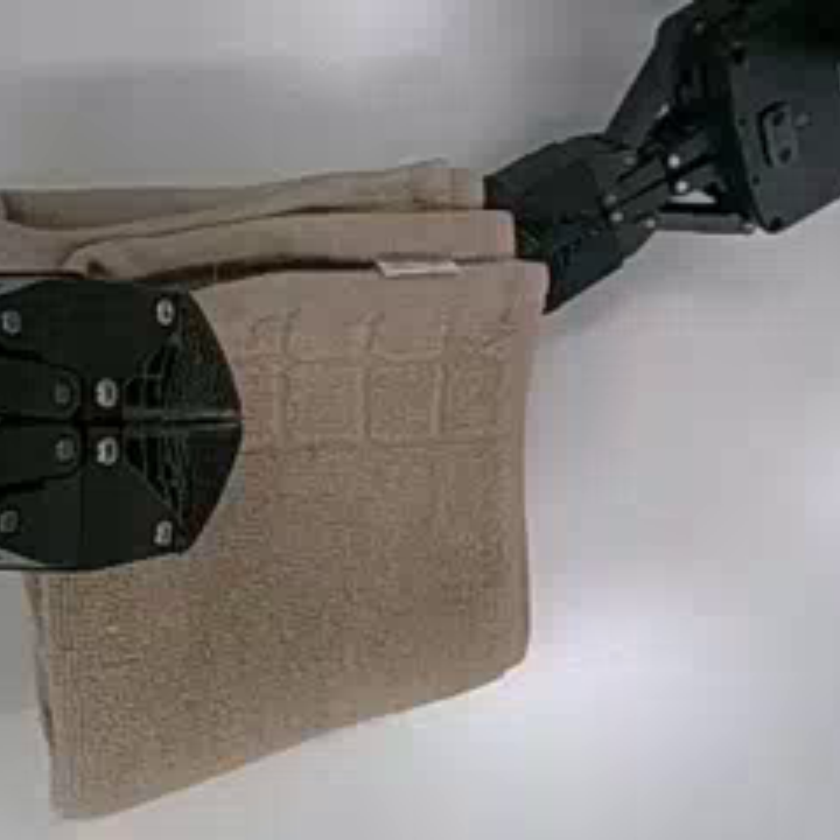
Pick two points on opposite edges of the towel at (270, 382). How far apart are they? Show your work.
Physical span ~ 19.0 cm
Opposite edges: (235, 189), (333, 727)
Span in the image = sqrt((333 - 235)**2 + (727 - 189)**2) = 547 px
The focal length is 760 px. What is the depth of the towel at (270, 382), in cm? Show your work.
Depth = focal length * physical span / span in the image = 760 * 19.0 / 547 = 26.4 cm
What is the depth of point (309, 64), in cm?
28.0
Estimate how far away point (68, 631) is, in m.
0.221
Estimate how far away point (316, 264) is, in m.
0.245
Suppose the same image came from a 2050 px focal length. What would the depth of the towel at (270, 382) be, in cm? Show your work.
Depth = focal length * physical span / span in the image = 2050 * 19.0 / 547 = 71.2 cm
